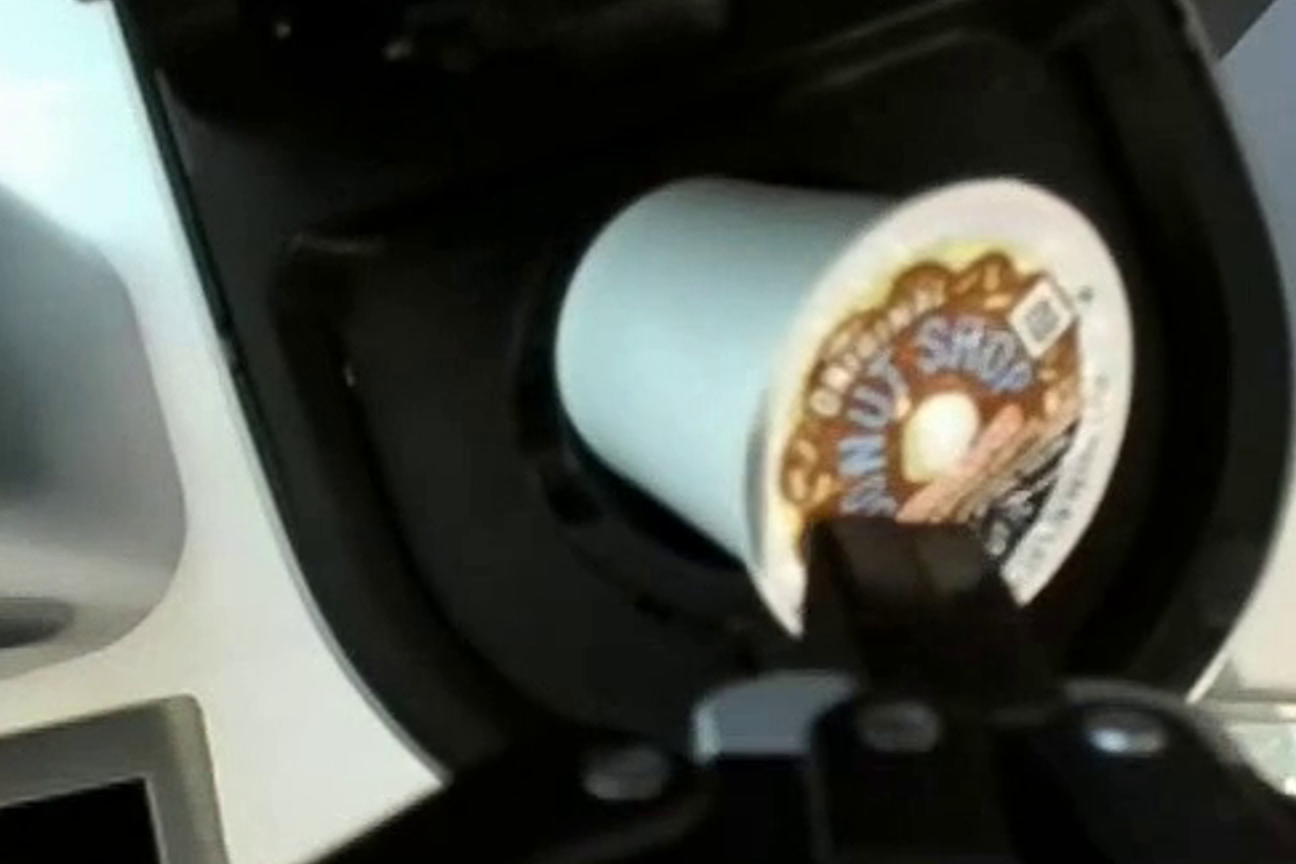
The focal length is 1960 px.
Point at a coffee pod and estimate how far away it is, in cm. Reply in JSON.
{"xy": [838, 350], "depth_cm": 18.2}
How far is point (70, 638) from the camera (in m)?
0.50
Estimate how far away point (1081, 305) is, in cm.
19.6
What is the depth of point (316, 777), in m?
0.52
